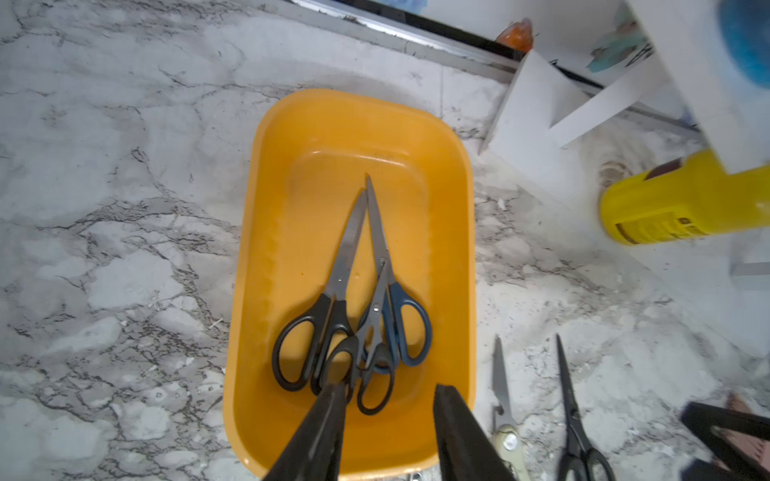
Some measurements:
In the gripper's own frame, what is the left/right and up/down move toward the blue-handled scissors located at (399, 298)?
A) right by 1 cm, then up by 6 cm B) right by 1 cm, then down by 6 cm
B

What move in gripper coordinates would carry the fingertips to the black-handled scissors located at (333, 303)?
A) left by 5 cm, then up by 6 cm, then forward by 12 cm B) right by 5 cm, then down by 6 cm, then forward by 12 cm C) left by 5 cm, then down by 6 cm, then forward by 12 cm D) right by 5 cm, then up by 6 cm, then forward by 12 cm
C

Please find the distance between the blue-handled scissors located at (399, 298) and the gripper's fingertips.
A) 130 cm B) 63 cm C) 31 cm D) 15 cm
D

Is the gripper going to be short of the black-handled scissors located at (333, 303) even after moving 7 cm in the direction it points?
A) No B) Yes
B

